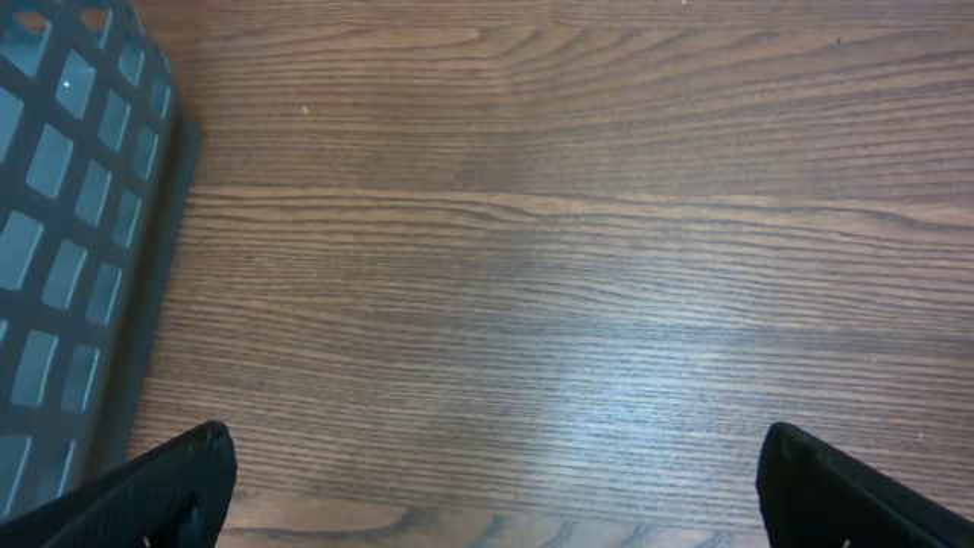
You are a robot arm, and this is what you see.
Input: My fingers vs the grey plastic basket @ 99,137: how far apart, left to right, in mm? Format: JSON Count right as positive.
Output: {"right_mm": -162}
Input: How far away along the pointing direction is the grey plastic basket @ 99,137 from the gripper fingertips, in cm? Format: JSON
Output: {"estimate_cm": 14}
